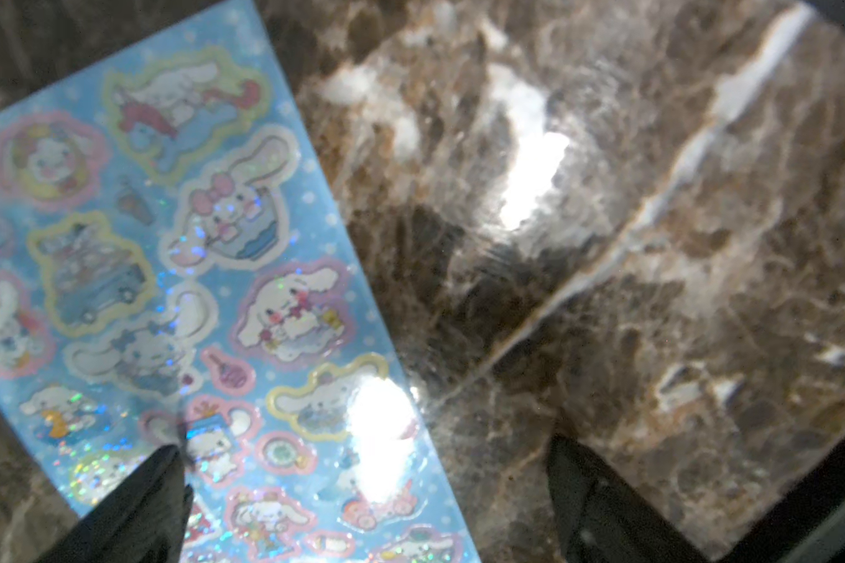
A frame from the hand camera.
The left/right gap between the gripper fingers and the light-blue cartoon sticker sheet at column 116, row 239 measures five centimetres left.
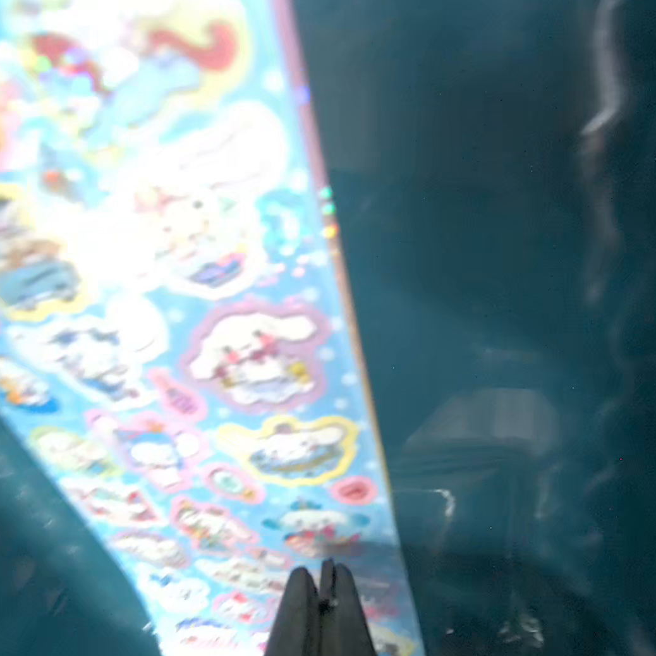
The left/right gap between the gripper fingers and the light-blue cartoon sticker sheet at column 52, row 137 measures four centimetres left.
